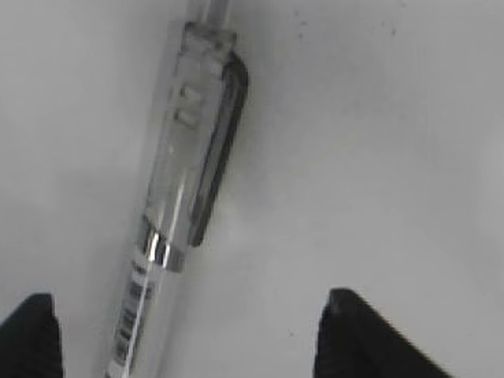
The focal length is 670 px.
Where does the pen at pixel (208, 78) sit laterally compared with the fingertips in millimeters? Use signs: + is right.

5

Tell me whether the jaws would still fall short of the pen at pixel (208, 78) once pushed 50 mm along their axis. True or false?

False

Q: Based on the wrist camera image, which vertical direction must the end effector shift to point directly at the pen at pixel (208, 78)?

up

